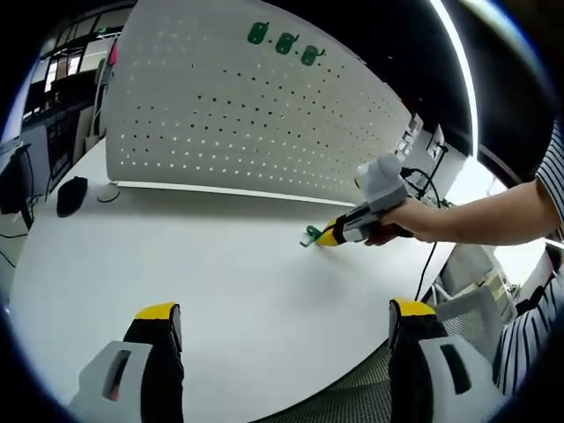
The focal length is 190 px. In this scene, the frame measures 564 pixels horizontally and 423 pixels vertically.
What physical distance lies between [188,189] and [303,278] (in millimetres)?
270

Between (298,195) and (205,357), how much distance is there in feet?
1.298

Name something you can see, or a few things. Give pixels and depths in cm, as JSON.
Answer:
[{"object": "tabletop", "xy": [220, 291], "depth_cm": 20.4}, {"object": "pegboard", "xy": [238, 123], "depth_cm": 29.1}]

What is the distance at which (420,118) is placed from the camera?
3.356 meters

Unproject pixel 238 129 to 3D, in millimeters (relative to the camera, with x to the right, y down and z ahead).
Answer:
(-80, -155, 299)

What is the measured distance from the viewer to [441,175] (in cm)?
362.1

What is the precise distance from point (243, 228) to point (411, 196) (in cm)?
27.9

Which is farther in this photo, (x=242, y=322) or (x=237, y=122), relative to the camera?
(x=237, y=122)

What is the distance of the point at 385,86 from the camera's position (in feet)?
1.074

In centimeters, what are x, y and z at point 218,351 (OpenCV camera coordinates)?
(-6.5, 13.5, 14.4)

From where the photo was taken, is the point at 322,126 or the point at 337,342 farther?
the point at 322,126

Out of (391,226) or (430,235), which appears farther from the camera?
(391,226)

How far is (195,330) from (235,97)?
334 mm

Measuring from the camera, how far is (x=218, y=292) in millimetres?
201

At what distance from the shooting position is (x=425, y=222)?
21.1cm

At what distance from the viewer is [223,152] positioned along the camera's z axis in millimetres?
315

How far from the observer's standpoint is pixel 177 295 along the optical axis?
0.174 metres

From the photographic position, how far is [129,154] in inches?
9.15
